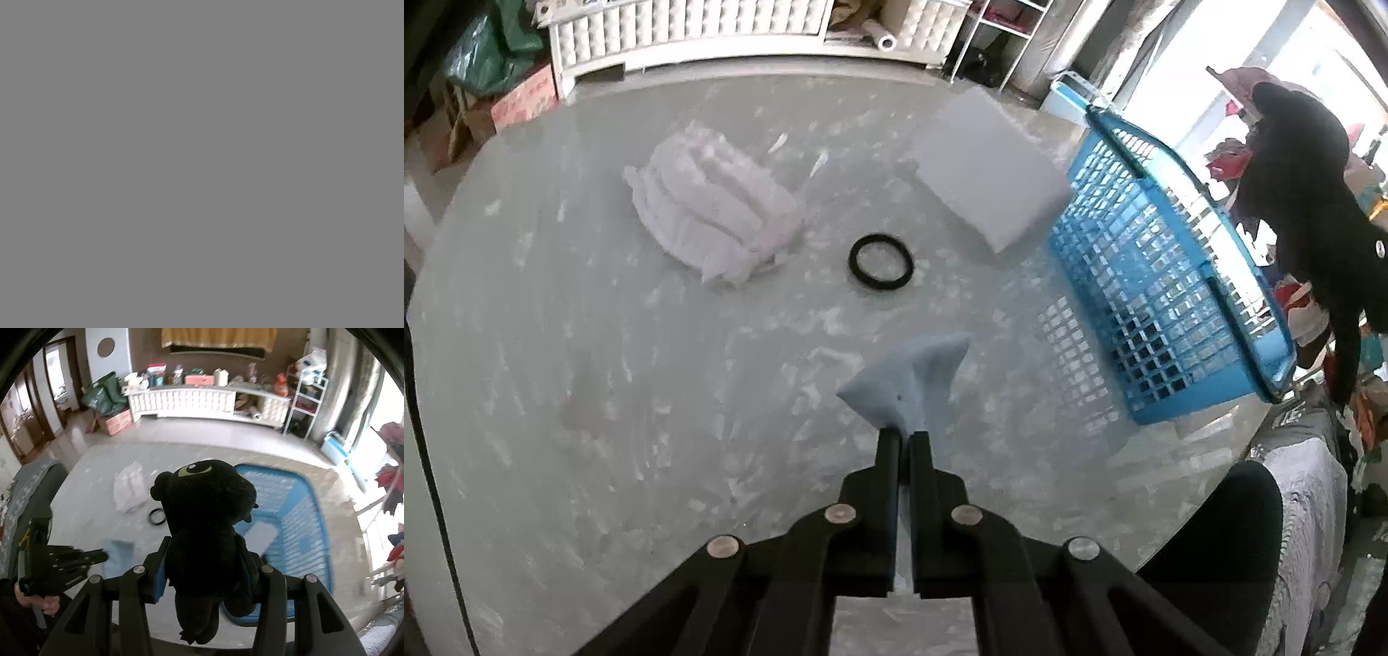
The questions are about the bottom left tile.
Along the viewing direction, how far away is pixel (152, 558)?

8.8 centimeters

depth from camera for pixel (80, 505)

37.0 centimeters

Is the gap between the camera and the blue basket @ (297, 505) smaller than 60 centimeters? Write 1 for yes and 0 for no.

1

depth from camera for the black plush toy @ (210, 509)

10.2 centimeters

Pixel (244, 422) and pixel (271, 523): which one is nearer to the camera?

Pixel (271, 523)

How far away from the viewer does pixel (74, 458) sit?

122.1 centimeters

